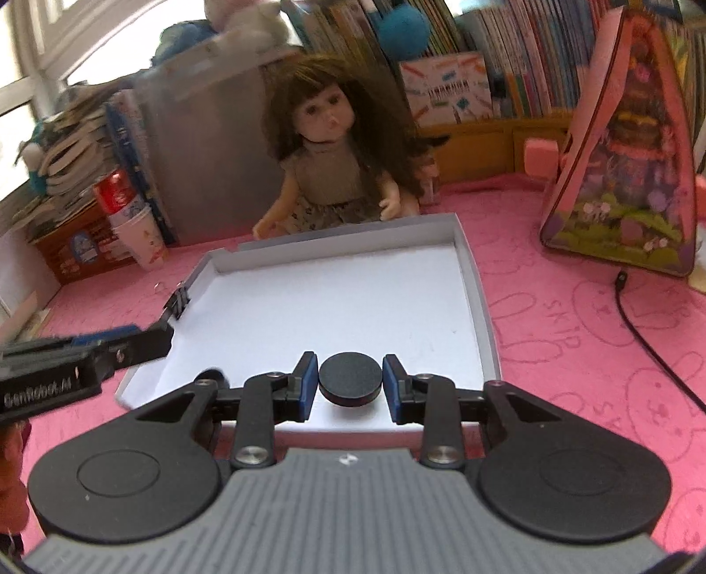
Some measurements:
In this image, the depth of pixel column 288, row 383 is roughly 10.4 cm.
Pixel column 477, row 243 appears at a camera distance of 33.3 cm.
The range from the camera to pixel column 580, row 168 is 22.8 cm.
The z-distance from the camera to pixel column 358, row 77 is 31.8 cm.
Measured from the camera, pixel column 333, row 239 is 35.7 cm away.
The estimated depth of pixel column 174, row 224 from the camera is 50.4 cm.
